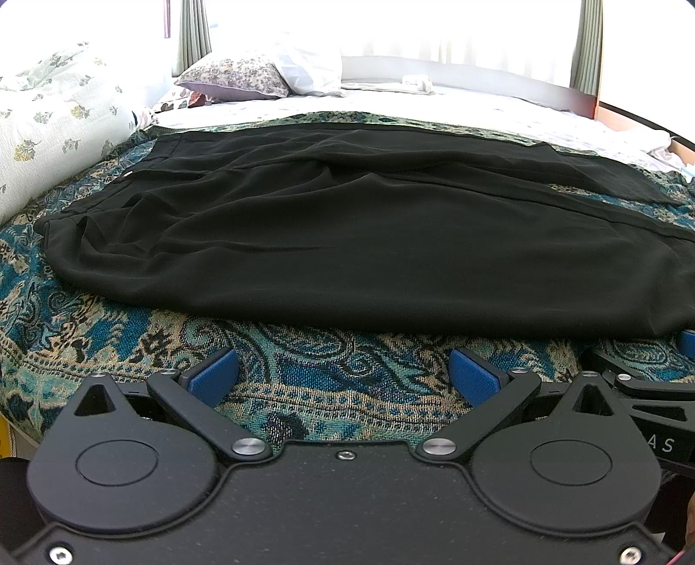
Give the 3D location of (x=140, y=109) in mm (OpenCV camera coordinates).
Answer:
(-658, -520, 782)

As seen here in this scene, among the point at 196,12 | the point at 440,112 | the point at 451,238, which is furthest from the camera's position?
the point at 196,12

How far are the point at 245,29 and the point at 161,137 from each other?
1417 mm

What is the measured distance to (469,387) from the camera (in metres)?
0.114

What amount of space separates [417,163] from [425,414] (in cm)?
27.2

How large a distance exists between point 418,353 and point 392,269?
0.067 m

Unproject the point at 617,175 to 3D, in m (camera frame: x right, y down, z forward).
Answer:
(0.526, -0.188, 0.442)

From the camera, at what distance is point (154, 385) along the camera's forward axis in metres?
0.079

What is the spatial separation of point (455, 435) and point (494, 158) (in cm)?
37.0

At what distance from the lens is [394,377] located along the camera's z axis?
0.459ft

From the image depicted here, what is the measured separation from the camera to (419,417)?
12.2cm

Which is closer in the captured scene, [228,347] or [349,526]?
[349,526]

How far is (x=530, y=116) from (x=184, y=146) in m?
1.077

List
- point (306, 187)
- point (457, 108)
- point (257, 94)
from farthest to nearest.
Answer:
point (257, 94), point (457, 108), point (306, 187)

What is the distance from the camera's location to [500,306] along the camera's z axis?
16.9cm

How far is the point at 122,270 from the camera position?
0.201 m

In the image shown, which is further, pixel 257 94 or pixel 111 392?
pixel 257 94

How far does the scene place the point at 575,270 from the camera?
20.5 centimetres

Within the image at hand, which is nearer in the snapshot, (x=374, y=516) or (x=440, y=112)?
(x=374, y=516)

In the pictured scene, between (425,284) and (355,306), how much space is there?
5.0cm

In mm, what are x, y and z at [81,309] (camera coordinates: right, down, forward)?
(-183, 25, 166)

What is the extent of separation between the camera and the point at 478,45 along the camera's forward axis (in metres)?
1.311

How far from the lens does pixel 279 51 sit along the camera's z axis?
0.896 meters
